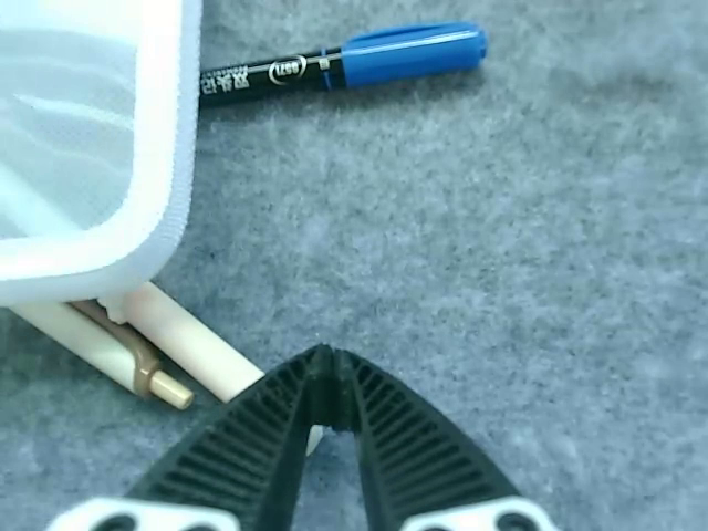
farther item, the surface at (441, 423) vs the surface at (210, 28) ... surface at (210, 28)
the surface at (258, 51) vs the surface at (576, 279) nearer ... surface at (576, 279)
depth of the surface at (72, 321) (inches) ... 5.4
